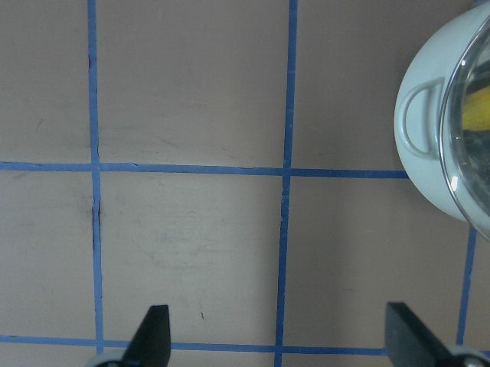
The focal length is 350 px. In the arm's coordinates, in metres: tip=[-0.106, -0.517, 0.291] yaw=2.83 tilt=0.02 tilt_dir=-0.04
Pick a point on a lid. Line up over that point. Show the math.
Lid: at (470, 164)
Spot straight below the gripper: (261, 204)
Offset right in the picture ~ 0.176 m
Offset up in the picture ~ 0.057 m
Picture right, in the arm's axes = (cos(yaw), sin(yaw)) = (cos(2.83), sin(2.83)) = (-0.952, 0.307)
Picture up, in the arm's axes = (-sin(yaw), cos(yaw)) = (-0.307, -0.952)
Move = offset right * picture right + offset up * picture up = 0.176 * (-0.952, 0.307) + 0.057 * (-0.307, -0.952) = (-0.185, 0.000) m
Target = tip + move = (-0.106, -0.517) + (-0.185, 0.000) = (-0.291, -0.517) m
Distance to move = sqrt((-0.185)**2 + 0.000**2) = 0.185 m
Lined up to begin with (within 0.02 m)? 0.185 >= 0.02, so no
